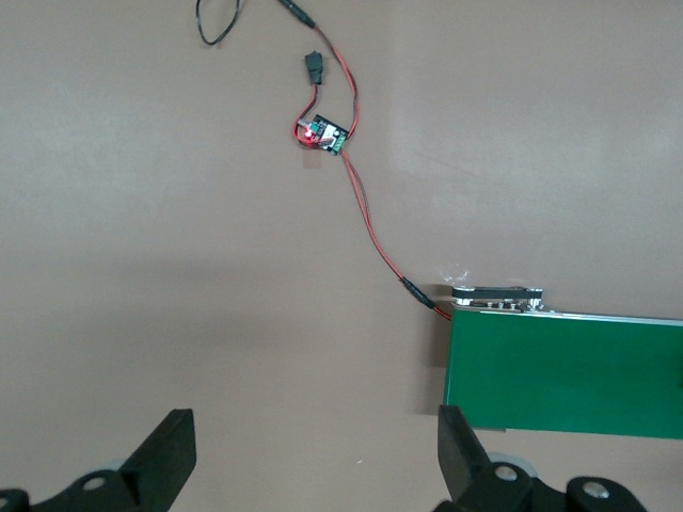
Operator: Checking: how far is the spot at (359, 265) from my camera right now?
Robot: Around 565 millimeters
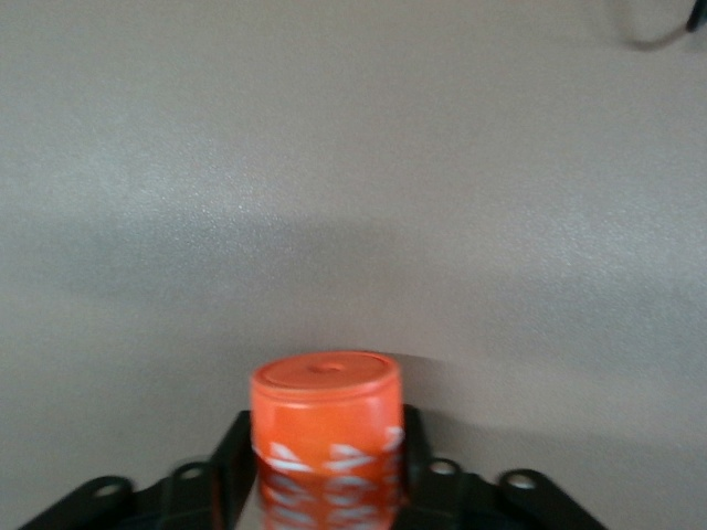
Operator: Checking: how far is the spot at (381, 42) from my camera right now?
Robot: Around 147 millimeters
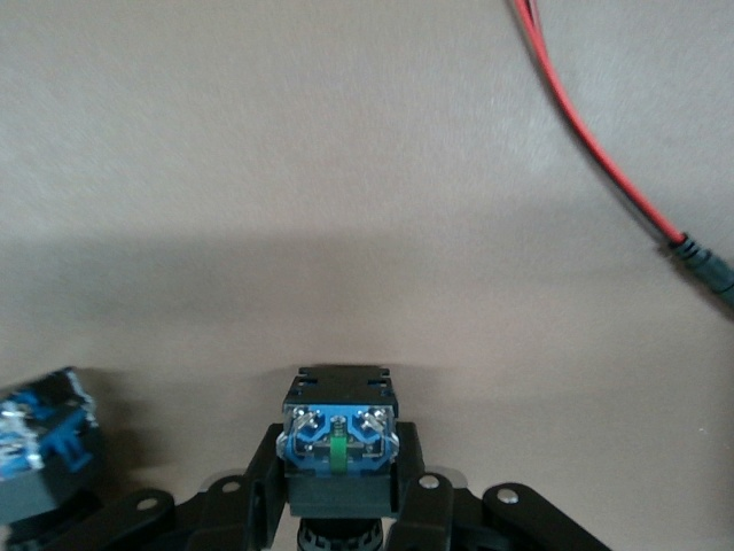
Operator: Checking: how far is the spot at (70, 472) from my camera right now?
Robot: Around 147 millimeters
